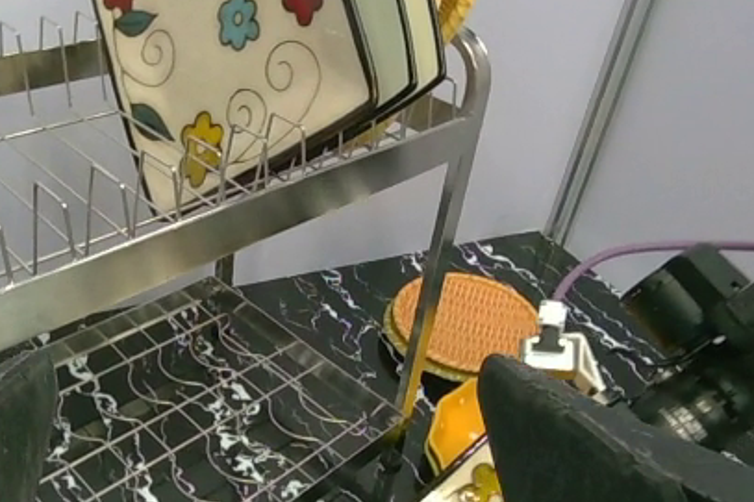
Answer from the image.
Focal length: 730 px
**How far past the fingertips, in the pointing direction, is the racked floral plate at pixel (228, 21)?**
33.0 centimeters

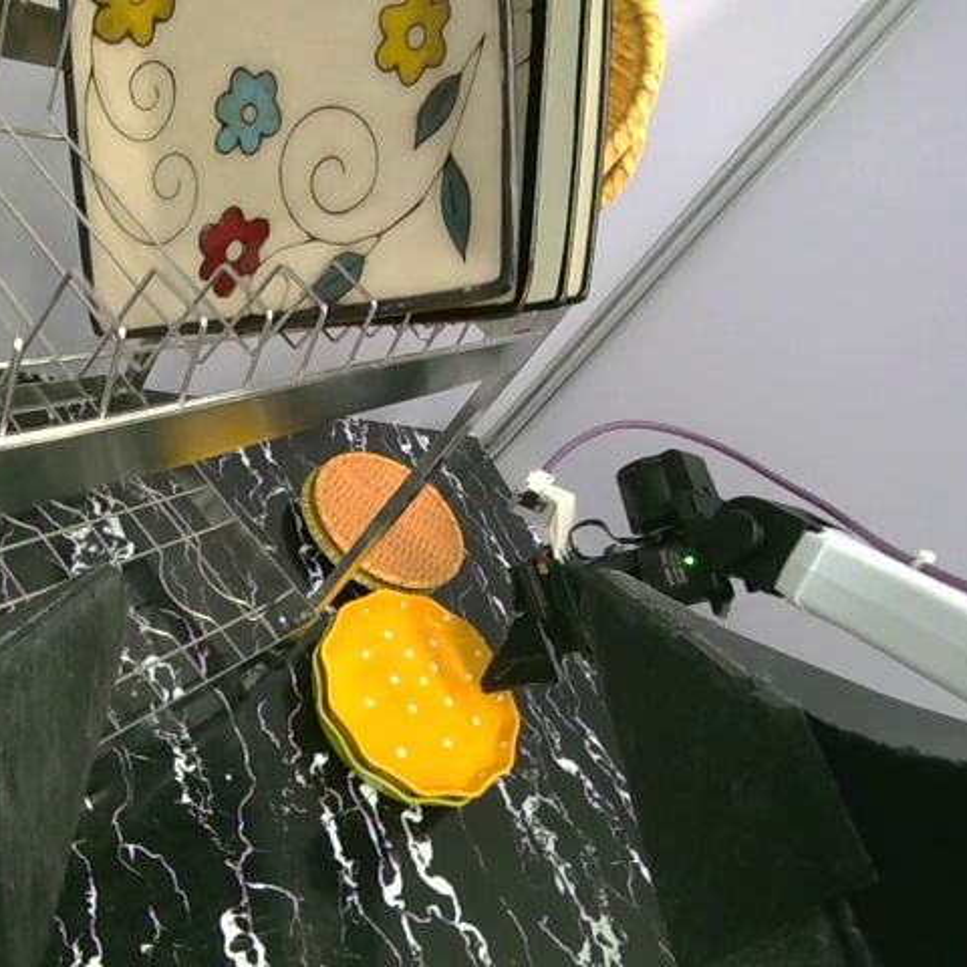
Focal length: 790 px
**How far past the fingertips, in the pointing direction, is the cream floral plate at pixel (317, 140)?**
23.4 centimeters

